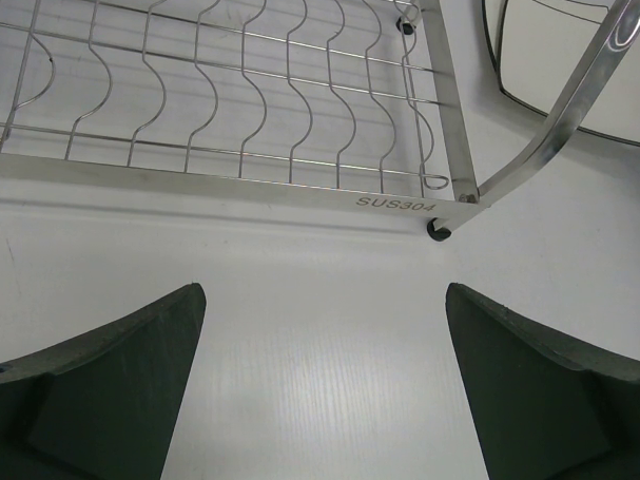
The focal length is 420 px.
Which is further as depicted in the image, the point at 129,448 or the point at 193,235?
the point at 193,235

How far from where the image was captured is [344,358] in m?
0.331

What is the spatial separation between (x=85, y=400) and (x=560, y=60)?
60.7 cm

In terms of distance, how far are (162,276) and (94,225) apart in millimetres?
65

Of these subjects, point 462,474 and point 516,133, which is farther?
point 516,133

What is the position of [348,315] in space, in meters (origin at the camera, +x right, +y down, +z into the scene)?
(0.024, 0.063, 0.343)

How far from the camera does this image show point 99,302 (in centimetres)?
29.7

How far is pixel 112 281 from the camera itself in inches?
11.98

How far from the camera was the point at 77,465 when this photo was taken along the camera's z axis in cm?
7.6

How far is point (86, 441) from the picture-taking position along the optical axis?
0.259 ft

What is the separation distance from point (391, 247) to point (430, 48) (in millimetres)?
204

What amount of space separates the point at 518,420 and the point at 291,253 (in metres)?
0.267

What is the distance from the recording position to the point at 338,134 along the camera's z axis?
0.406 m

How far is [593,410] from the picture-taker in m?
0.066

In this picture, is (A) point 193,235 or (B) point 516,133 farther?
(B) point 516,133

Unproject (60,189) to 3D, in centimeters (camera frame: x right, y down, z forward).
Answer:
(-19.7, -3.8, 31.6)

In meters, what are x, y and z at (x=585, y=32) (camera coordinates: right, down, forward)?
(0.358, -0.279, 0.547)

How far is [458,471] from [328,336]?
0.149 metres

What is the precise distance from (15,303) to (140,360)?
9.70 inches

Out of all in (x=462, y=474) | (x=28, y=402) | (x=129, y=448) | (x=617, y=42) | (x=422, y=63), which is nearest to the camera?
(x=28, y=402)

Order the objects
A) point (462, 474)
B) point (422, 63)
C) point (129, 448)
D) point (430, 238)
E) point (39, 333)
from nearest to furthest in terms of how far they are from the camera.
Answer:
1. point (129, 448)
2. point (39, 333)
3. point (462, 474)
4. point (430, 238)
5. point (422, 63)

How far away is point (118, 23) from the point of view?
0.385 m

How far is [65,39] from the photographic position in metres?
0.365
